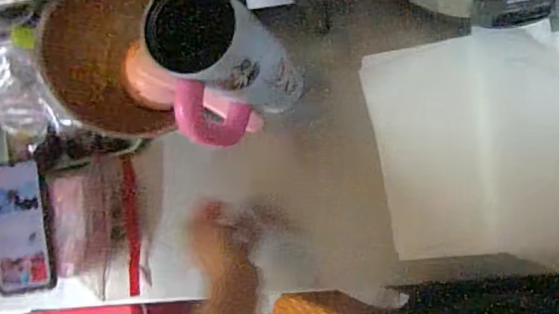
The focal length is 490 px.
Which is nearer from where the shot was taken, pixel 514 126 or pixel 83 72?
pixel 514 126

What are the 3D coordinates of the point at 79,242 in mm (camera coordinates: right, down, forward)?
(-256, 112, 710)

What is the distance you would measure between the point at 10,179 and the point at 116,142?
13.4 centimetres

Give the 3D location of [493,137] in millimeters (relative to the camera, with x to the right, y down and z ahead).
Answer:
(280, -26, 602)

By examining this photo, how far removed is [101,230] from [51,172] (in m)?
0.100

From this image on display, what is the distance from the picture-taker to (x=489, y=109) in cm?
60.4

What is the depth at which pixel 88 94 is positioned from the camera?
67.7 cm

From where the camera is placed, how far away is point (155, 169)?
29.62 inches

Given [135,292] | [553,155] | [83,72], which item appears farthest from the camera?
[135,292]

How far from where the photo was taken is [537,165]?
58.1 centimetres

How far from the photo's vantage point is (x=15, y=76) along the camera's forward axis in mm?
773

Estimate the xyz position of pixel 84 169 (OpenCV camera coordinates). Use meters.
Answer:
(-0.248, 0.016, 0.708)

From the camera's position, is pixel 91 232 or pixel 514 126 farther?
pixel 91 232

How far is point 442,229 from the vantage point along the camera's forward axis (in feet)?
2.010

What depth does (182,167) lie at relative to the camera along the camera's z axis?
0.760 m

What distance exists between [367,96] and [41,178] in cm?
43.6

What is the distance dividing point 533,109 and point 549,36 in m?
0.096

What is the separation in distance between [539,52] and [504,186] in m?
0.180

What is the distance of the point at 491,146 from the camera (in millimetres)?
603

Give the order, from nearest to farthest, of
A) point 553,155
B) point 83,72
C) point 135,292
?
1. point 553,155
2. point 83,72
3. point 135,292

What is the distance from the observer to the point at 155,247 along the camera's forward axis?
2.479 feet

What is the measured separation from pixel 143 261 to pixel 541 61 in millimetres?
613

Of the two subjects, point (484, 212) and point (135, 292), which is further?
point (135, 292)
